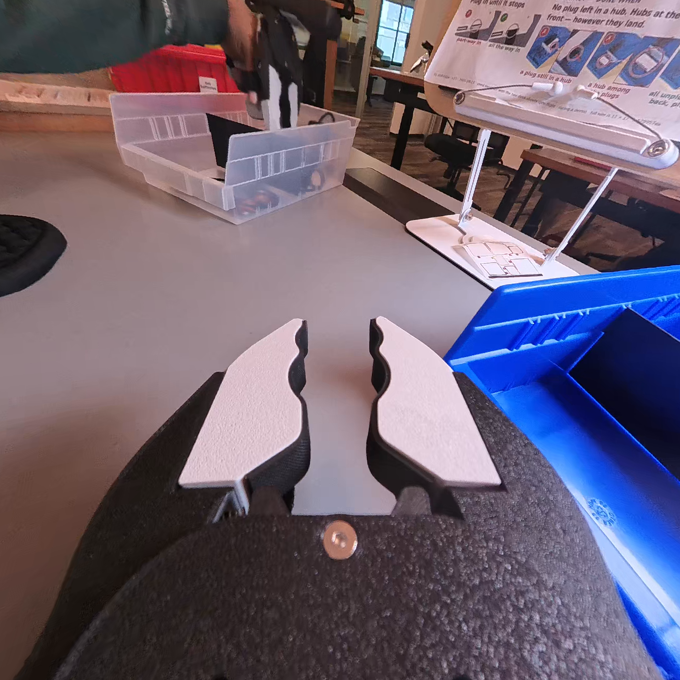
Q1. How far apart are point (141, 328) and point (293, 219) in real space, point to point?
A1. 26.2 centimetres

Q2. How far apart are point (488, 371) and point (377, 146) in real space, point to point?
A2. 486.5 centimetres

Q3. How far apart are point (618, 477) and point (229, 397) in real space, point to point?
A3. 26.2 centimetres

